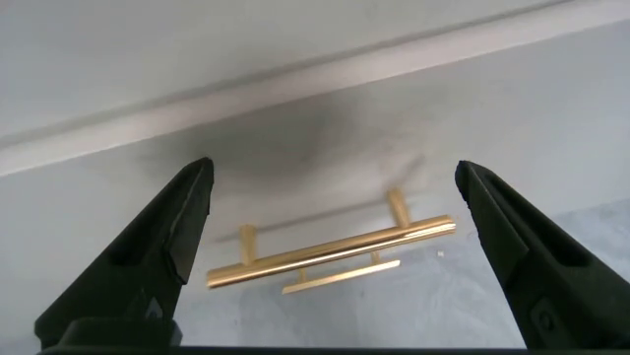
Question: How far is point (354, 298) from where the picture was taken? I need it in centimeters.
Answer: 57

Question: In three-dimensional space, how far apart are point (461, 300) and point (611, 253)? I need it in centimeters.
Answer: 26

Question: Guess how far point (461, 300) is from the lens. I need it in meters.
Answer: 0.54

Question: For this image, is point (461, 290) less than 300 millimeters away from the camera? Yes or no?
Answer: No.

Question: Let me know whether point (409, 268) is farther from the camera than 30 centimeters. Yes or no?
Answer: Yes.

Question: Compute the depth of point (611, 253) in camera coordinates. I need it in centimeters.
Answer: 53

